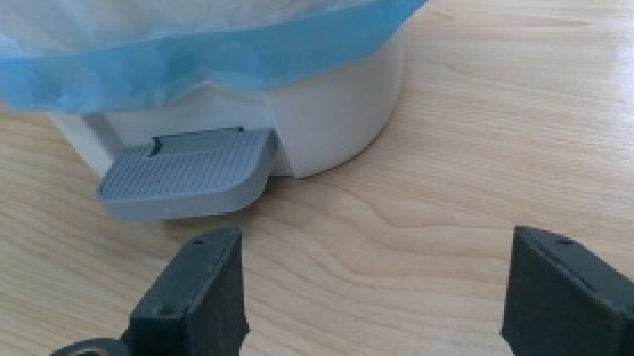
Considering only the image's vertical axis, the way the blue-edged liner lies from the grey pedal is up.
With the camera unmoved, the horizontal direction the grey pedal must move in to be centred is right.
